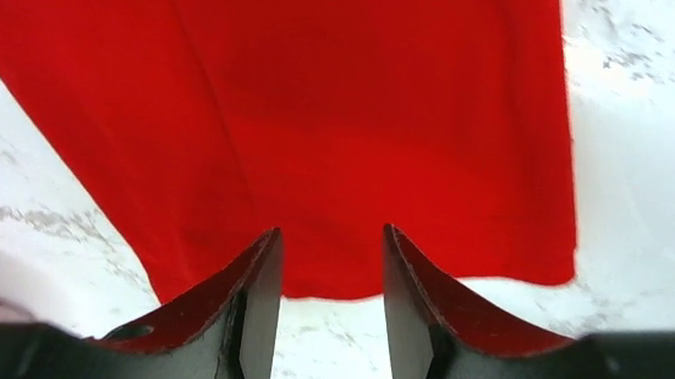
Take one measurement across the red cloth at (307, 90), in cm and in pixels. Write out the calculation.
Physical span ≈ 23.3 cm
Edge pixels: (10, 90), (564, 90)
Span in the image = 564 - 10 = 554 px
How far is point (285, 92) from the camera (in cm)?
19.4
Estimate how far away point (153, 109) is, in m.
0.21
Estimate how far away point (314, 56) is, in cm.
18.2
